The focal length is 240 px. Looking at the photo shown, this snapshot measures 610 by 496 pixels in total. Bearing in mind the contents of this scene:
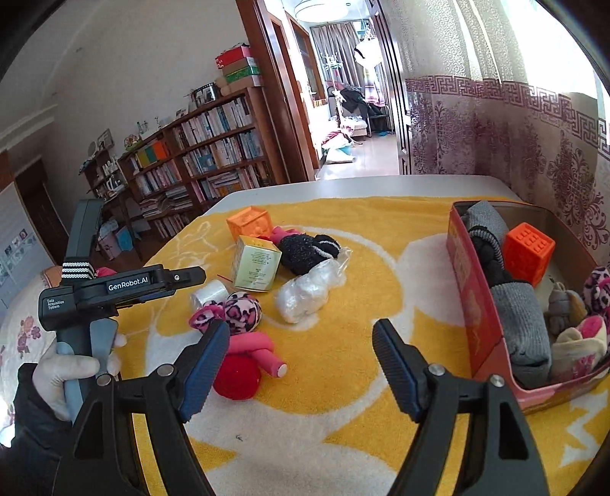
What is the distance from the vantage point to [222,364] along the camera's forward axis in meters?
0.165

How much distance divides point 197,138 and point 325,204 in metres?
1.603

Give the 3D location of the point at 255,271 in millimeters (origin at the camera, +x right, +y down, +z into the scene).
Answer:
(-50, 12, 257)

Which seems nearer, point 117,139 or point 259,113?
point 259,113

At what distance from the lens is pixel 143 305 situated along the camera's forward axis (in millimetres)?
315

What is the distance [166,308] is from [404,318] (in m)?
0.312

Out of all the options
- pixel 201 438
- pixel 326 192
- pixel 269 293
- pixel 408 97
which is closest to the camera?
pixel 201 438

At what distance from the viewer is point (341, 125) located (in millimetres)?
3487

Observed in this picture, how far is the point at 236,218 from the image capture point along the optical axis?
373mm

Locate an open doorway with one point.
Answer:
(343,107)

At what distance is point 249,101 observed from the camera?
1236mm

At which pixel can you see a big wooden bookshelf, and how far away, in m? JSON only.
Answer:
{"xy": [198, 153], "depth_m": 1.594}

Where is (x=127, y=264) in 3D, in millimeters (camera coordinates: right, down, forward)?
(-1958, 40, 2127)

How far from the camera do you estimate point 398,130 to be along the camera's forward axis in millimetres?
1266

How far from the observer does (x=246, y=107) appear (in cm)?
130.0

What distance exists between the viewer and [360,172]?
2.542 meters

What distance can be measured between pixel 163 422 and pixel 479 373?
7.49 inches

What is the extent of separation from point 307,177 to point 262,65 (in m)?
0.963

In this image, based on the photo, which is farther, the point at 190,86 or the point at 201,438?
the point at 190,86
